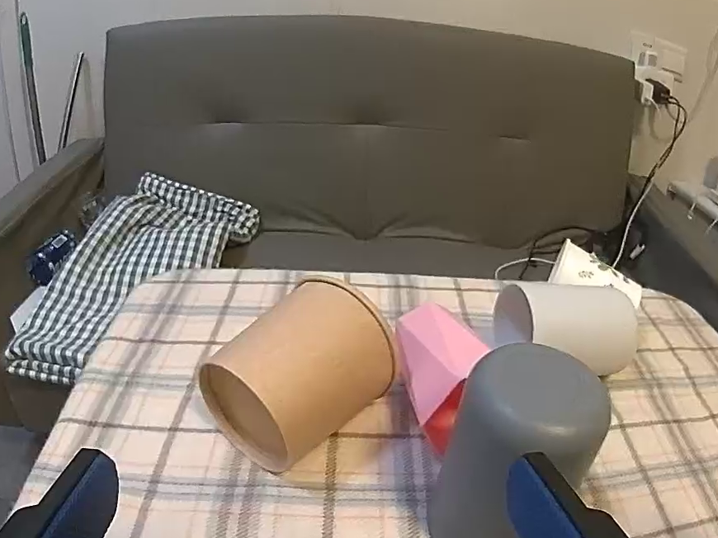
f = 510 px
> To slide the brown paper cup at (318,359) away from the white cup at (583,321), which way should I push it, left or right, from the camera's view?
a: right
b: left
b: left
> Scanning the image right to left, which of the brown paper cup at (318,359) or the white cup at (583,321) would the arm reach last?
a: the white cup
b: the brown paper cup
b: the brown paper cup
